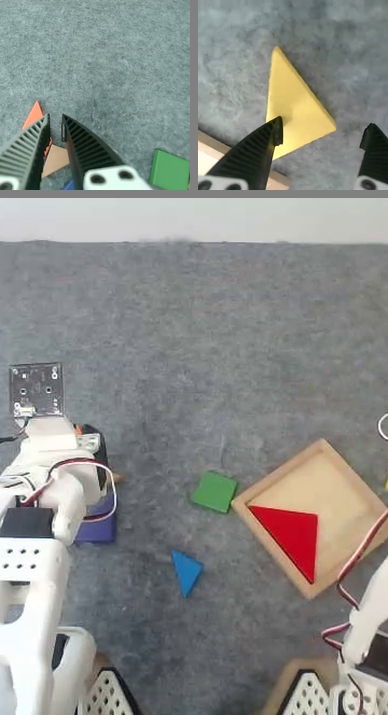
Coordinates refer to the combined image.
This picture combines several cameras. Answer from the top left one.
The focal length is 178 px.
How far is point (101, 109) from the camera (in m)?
0.210
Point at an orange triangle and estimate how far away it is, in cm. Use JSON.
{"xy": [35, 114], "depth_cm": 19.0}
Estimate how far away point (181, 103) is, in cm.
22.4
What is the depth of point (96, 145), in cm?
9.6
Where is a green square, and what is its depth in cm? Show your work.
Position in the image: (169, 172)
Edge pixels: (151, 167), (189, 174)
Span in pixels = √((189 − 151)² + (174 − 167)²) = 39 px
Actual span ≈ 3.9 cm
Depth = focal length × actual span / span in pixels = 178 × 3.9 / 39 = 17.8 cm
